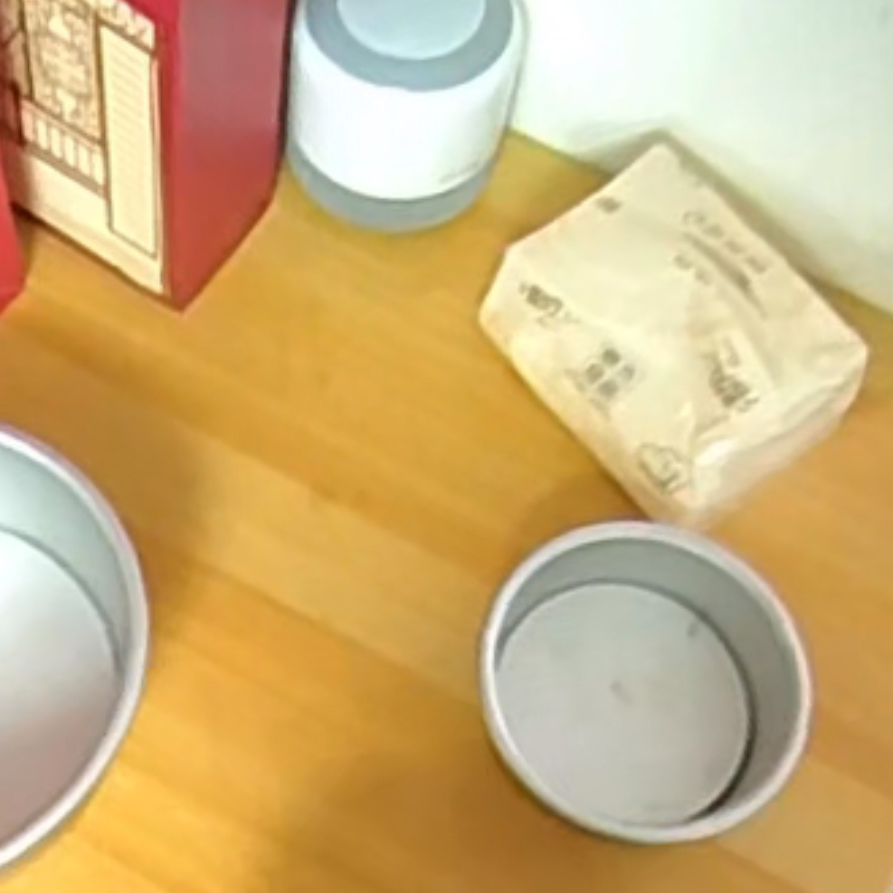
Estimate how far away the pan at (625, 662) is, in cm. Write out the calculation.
Opposite edges: (478, 681), (812, 681)
Real size ≈ 11.8 cm
Size in the image = 812 - 478 = 334 px
Focal length ≈ 1600 px
Depth = focal length · real size / size in the image = 1600 · 11.8 / 334 = 56.5 cm
